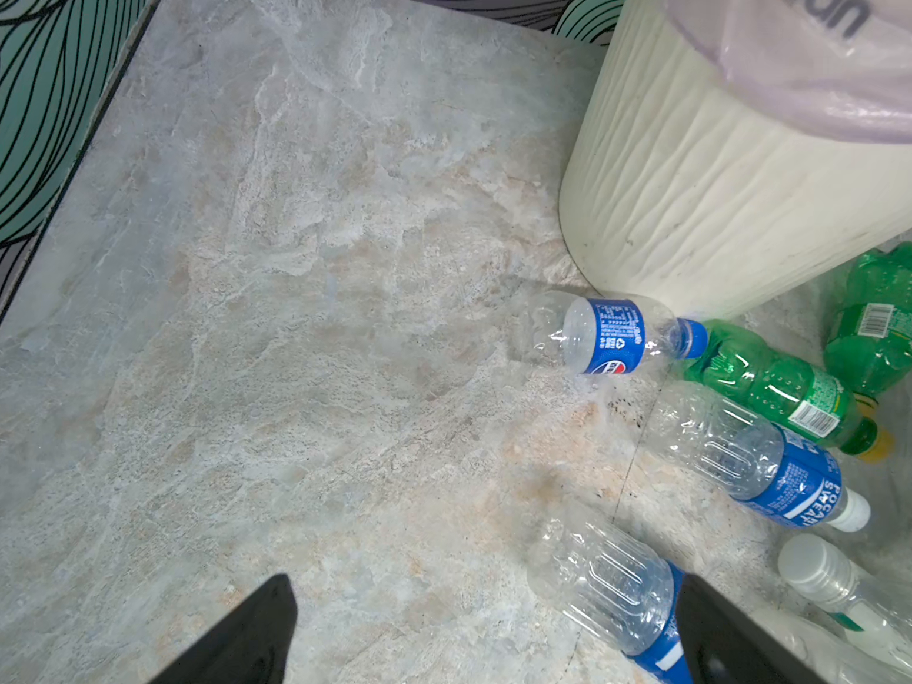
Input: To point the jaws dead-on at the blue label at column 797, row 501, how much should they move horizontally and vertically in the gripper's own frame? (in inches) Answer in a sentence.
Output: It's 8.7 inches right and 4.6 inches down in the gripper's frame.
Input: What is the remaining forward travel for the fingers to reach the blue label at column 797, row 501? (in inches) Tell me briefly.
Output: About 5.6 inches, forward only.
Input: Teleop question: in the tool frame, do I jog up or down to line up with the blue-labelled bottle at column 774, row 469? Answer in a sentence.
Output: Move down.
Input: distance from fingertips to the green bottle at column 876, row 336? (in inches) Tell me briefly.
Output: About 16.7 inches straight-line.
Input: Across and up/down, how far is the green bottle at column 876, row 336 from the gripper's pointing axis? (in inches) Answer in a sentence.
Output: Move 13.5 inches right and 1.8 inches down.
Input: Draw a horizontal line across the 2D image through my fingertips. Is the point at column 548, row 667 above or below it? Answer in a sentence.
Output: The point at column 548, row 667 appears below the fingertips in the 2D image.
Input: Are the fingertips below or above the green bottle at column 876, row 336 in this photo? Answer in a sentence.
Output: In the photo, the fingertips are below the green bottle at column 876, row 336.
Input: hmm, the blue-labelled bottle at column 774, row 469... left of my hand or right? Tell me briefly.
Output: Easy: right.
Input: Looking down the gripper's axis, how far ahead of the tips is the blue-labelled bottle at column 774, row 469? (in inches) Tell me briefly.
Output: Roughly 6.0 inches.
